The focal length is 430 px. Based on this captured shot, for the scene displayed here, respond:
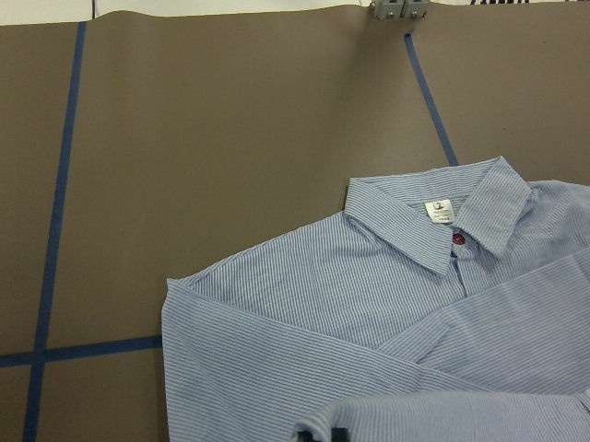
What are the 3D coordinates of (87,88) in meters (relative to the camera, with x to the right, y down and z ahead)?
(-0.230, -0.149, 0.472)

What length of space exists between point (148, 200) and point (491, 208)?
0.335 meters

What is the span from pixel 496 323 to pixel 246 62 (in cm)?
38.4

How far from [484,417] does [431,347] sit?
0.290 feet

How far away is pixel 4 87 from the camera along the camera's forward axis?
467 mm

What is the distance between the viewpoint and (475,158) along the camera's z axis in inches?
18.05

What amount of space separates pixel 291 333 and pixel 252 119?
23.7cm

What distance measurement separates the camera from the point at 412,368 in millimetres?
344

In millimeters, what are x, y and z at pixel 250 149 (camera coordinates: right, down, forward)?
(-47, -77, 446)

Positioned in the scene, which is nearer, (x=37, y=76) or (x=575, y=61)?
(x=37, y=76)

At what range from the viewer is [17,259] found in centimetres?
37.7

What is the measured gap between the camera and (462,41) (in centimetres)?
54.3

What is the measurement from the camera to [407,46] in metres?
0.532

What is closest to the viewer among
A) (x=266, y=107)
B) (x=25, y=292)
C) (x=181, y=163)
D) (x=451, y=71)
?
(x=25, y=292)

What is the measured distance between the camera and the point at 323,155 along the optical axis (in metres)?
0.448

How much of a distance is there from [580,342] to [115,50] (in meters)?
0.561

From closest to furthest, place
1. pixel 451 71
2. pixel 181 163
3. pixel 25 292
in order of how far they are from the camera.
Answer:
1. pixel 25 292
2. pixel 181 163
3. pixel 451 71

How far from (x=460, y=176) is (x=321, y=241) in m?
0.166

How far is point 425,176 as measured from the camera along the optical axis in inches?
17.38

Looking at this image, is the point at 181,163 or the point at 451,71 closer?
the point at 181,163

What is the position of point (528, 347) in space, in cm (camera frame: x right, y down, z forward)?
(19.3, 10.3, 35.5)

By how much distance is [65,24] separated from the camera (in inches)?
20.37

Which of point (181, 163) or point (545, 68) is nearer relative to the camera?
point (181, 163)
